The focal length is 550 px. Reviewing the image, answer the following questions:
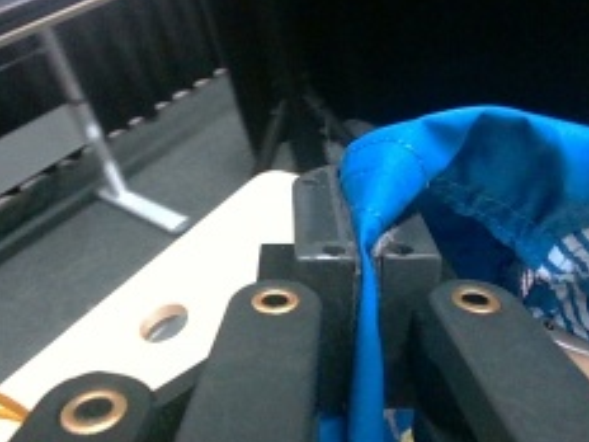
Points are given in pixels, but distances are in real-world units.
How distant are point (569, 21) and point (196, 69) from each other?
1.81 m

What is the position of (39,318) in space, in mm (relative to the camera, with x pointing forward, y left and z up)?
(1536, 709, -271)

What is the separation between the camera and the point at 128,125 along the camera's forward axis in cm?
241.1

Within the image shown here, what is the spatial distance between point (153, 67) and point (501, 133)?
98.35 inches

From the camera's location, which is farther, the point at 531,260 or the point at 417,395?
the point at 531,260

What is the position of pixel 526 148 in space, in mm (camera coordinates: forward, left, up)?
(99, -42, 13)

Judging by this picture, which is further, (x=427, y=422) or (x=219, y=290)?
(x=219, y=290)

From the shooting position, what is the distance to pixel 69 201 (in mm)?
2029

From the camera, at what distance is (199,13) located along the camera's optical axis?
2.50 metres

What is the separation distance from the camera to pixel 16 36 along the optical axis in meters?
1.11

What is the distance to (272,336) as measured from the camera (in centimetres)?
6.7

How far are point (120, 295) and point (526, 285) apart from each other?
0.49m

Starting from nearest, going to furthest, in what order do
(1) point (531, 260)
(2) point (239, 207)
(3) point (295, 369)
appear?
(3) point (295, 369)
(1) point (531, 260)
(2) point (239, 207)

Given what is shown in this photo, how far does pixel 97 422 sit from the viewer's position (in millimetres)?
58

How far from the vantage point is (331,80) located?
5.443ft

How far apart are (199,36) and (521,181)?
2.63 meters

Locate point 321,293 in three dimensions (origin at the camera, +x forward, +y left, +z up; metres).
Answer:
(0.082, -0.004, -0.011)

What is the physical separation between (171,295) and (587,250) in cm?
47.6

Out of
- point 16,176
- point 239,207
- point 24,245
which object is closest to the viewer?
point 239,207

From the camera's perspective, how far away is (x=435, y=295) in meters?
0.08

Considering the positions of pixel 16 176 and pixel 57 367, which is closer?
pixel 57 367

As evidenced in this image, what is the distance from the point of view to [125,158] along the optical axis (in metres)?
2.21

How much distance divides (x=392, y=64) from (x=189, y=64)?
4.358 ft
